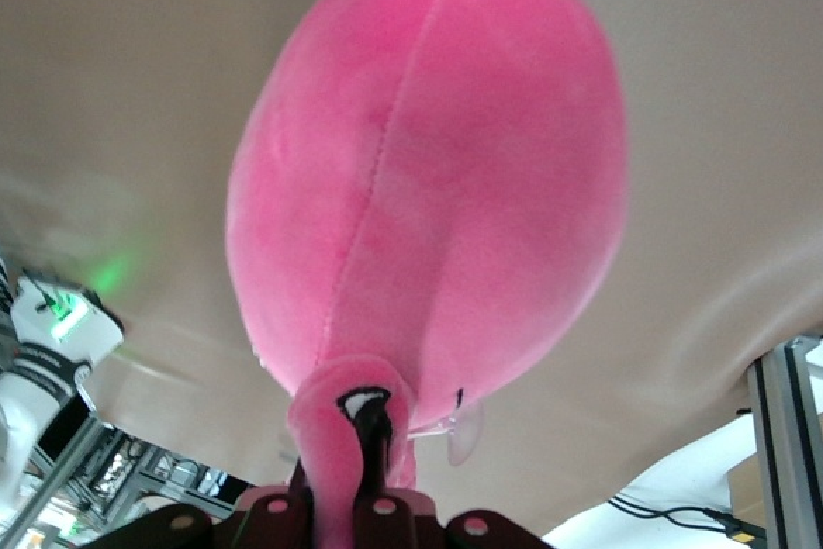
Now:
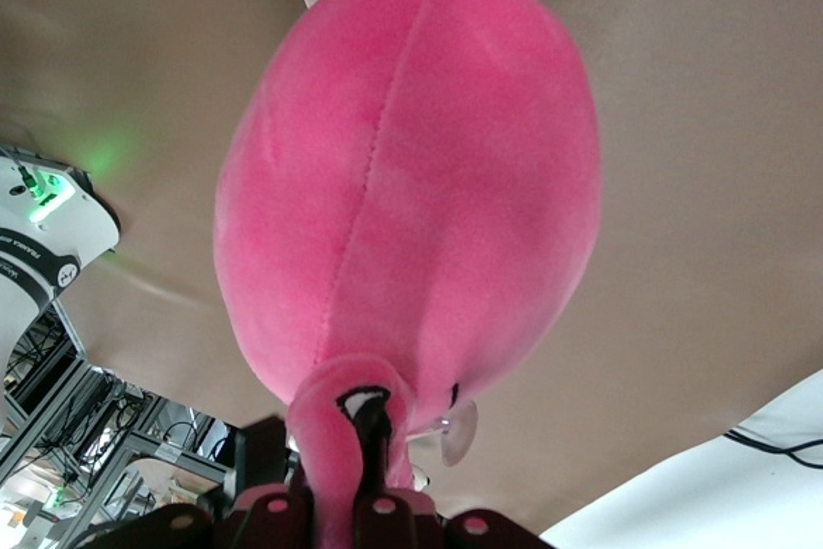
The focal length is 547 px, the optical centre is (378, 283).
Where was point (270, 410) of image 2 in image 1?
[260, 465]
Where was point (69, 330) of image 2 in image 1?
[84, 396]
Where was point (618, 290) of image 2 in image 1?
[503, 400]
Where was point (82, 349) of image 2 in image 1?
[94, 410]
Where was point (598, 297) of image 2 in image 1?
[491, 403]
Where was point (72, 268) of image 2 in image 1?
[85, 368]
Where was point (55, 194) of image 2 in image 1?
[71, 310]
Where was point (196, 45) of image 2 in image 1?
[174, 229]
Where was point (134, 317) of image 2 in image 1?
[138, 389]
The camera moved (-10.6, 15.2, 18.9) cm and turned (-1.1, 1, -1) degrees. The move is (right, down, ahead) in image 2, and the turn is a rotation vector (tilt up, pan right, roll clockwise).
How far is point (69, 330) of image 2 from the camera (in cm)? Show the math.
Match in image 1: (84, 396)
Lens distortion: small
With the camera's turn undone = (84, 396) rotated by (1.1, -1, 1) degrees = (71, 381)
Parallax in y = 381 − 330 = 51 px
Pixels from centre = 381 − 283 = 98 px
Depth = (focal length × move down − pixels from centre × move ahead) ÷ parallax = (547 × 15.2 − 98 × 18.9) ÷ 51 = (8314.4 − 1852.2) ÷ 51 = 6462.2 ÷ 51 = 126.7 cm
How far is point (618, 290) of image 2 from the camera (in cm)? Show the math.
Match in image 1: (503, 400)
Lens distortion: small
With the camera's turn undone = (503, 400) rotated by (1.1, -1, 1) degrees = (491, 391)
Parallax in x = 491 − 618 = -127 px
Pixels from centre = 491 − 378 = 113 px
Depth = (focal length × move right − pixels from centre × move ahead) ÷ parallax = (547 × (-10.6) − 113 × 18.9) ÷ (-127) = (-5798.2 − 2135.7) ÷ (-127) = -7933.9 ÷ (-127) = 62.5 cm
